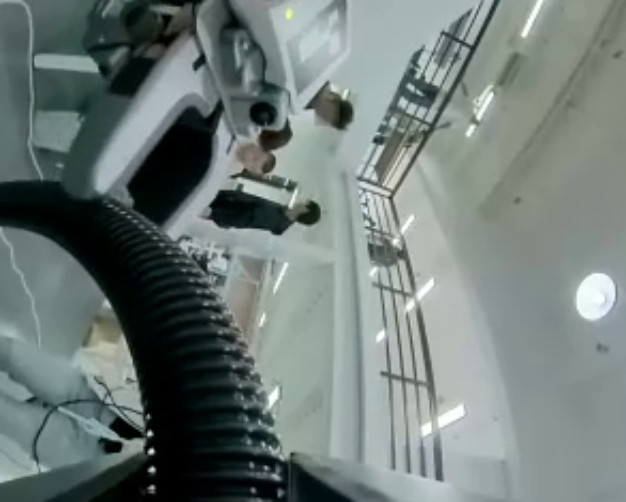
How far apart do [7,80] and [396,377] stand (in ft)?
13.196

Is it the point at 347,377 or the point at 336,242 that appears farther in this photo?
the point at 336,242

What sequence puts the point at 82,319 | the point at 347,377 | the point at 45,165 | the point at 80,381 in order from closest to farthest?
the point at 80,381
the point at 45,165
the point at 82,319
the point at 347,377

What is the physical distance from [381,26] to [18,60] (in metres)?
3.408

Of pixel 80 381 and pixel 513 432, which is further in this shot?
pixel 513 432

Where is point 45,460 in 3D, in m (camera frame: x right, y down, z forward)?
(-0.841, 0.679, 0.675)

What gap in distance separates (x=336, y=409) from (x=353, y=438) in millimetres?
305

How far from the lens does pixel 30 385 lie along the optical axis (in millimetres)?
772

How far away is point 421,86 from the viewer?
209.20 inches

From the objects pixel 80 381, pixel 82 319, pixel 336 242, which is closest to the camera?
pixel 80 381

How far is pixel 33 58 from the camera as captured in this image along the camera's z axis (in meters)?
1.057

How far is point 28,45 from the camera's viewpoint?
1.001m

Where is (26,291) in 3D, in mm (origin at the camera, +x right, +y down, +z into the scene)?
(-1657, 192, 1407)

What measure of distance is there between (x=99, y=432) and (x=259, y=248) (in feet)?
11.481

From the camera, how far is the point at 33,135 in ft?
3.954

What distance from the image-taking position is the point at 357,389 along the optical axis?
295.9cm

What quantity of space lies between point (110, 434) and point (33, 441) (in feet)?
0.969

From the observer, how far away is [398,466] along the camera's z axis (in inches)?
109.60

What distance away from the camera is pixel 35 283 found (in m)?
1.487

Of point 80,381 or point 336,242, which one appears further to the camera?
point 336,242

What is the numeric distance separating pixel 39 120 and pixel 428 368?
425.3 cm

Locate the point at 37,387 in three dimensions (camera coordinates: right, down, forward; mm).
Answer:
(-930, 458, 779)

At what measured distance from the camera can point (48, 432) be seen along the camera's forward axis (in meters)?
0.701
